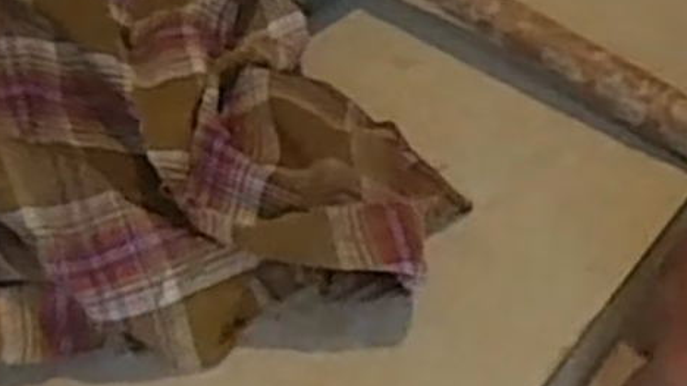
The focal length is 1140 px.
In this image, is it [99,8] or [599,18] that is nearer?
[99,8]

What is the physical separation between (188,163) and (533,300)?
15.7cm

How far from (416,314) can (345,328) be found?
3.1cm

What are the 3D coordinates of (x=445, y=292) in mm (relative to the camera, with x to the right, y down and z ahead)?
(44, 43, 496)

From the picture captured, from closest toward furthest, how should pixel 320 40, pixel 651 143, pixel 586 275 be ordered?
pixel 586 275 → pixel 651 143 → pixel 320 40

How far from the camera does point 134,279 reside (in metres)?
0.451

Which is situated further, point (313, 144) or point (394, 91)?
point (394, 91)

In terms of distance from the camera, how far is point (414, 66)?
0.602 metres

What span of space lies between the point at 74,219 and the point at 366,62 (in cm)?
21.0

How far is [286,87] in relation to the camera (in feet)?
1.707

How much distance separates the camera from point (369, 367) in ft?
1.552

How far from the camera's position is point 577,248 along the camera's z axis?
1.670 ft

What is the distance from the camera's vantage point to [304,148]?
1.630 ft

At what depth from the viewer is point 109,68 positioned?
1.621ft

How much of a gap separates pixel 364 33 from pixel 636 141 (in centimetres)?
15.7

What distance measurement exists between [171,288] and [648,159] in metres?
0.237

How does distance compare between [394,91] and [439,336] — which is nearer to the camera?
[439,336]

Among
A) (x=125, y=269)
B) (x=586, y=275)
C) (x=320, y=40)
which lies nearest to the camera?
(x=125, y=269)

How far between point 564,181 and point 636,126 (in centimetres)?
4.4

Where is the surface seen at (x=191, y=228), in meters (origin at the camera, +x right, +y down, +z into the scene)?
(-0.061, 0.014, 0.460)

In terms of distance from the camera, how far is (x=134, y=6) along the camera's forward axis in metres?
0.548

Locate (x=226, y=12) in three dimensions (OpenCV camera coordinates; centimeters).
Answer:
(-5.5, -8.4, 53.0)

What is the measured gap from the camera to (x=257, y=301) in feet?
1.611
